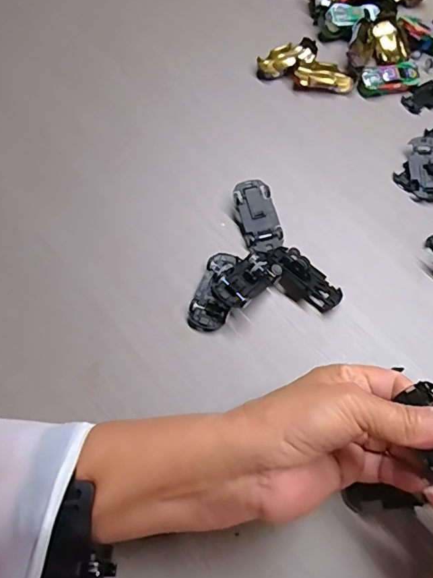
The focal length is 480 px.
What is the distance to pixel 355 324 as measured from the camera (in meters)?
0.364

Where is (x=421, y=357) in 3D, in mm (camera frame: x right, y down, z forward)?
(153, 50, 349)

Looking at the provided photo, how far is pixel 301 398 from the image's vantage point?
0.839 feet

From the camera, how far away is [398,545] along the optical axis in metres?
0.289

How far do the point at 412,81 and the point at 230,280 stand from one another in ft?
0.985

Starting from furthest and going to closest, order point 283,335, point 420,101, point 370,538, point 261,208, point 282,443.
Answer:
point 420,101
point 261,208
point 283,335
point 370,538
point 282,443

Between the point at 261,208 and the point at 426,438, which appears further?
the point at 261,208

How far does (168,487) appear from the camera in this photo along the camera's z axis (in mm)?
251

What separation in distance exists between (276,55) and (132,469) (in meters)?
0.430

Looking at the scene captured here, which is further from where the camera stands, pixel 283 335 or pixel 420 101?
pixel 420 101

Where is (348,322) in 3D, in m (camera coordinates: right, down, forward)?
(0.102, 0.026, 0.366)

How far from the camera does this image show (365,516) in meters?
0.300

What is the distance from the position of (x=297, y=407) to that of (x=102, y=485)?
108 mm

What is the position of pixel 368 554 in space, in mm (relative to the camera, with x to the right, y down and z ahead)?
(93, 162, 292)

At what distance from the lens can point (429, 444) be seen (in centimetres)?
24.4

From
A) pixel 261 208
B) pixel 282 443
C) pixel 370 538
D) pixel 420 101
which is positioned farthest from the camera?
pixel 420 101

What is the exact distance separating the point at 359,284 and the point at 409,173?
0.408 ft

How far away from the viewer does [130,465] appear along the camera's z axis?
0.824ft

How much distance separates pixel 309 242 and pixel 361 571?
0.781 feet

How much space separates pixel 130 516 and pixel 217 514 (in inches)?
1.79

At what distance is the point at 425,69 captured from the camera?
0.493m

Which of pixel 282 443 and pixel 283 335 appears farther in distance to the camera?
pixel 283 335

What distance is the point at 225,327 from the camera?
365mm
